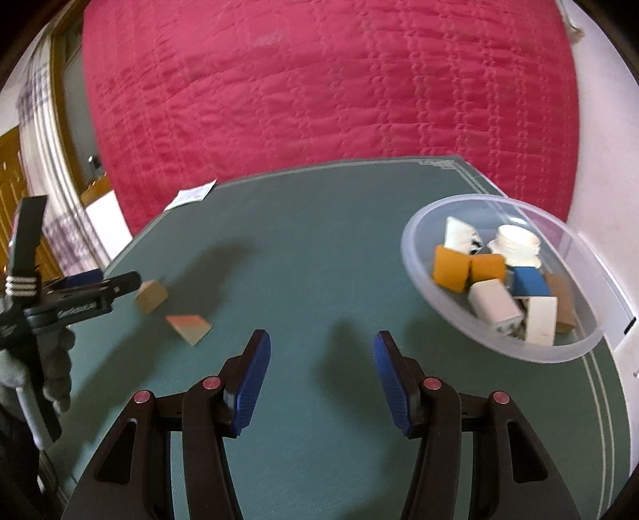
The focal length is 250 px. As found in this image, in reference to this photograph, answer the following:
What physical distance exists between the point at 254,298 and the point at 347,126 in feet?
1.604

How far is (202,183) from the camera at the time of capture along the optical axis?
651mm

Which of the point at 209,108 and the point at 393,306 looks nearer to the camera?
the point at 393,306

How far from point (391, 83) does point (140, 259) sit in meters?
0.652

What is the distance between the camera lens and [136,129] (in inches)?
21.61

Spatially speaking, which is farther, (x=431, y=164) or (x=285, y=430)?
(x=431, y=164)

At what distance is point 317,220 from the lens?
1.093 ft

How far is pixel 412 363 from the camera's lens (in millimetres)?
86

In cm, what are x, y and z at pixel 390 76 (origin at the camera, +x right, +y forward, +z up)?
(16.3, 42.2, 44.9)

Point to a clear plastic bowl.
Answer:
(439, 208)

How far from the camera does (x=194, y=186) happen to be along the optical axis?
0.659 m

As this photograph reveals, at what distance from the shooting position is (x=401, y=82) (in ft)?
1.400

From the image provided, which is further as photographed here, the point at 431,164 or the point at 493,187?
the point at 431,164

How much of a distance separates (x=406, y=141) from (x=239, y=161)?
440 millimetres

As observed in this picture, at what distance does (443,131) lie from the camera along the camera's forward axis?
0.481 meters

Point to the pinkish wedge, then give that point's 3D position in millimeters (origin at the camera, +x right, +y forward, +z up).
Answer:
[190,326], at (-121, 203, -52)

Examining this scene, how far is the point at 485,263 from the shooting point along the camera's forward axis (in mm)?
165

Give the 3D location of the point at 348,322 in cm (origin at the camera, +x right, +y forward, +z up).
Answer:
(2.2, 19.3, -4.1)

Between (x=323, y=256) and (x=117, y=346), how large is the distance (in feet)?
0.902
